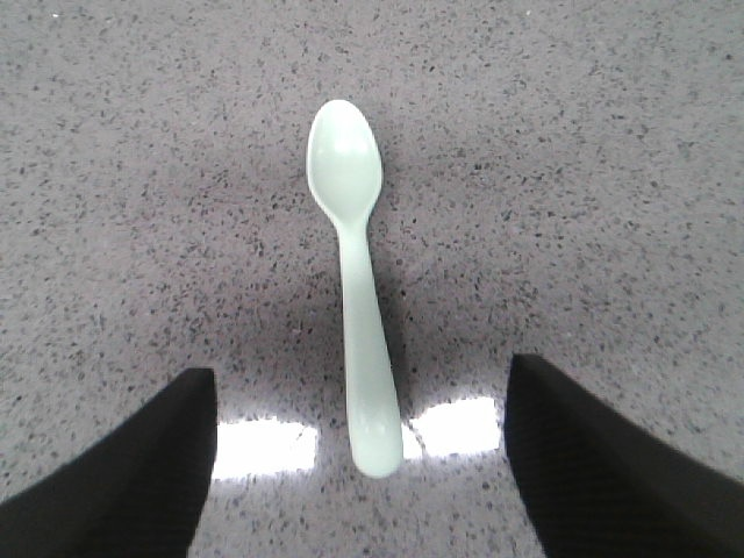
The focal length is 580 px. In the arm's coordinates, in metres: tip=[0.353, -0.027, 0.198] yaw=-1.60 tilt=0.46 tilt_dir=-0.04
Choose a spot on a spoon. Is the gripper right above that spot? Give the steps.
Spoon: pixel (355, 280)
Spot straight below the gripper: (349, 351)
Error right in the image ~ 0.001 m
Error up in the image ~ 0.029 m
Image right, in the arm's axes = (cos(yaw), sin(yaw)) = (cos(-1.60), sin(-1.60)) = (-0.029, -1.000)
Image up, in the arm's axes = (-sin(yaw), cos(yaw)) = (1.000, -0.029)
Move = error right * image right + error up * image up = 0.001 * (-0.029, -1.000) + 0.029 * (1.000, -0.029) = (0.029, -0.002) m
Goal = tip + move = (0.353, -0.027) + (0.029, -0.002) = (0.382, -0.029) m
Distance to move = sqrt(0.029**2 + (-0.002)**2) = 0.029 m
Lined up (within 0.02 m)? 0.029 >= 0.02, so no
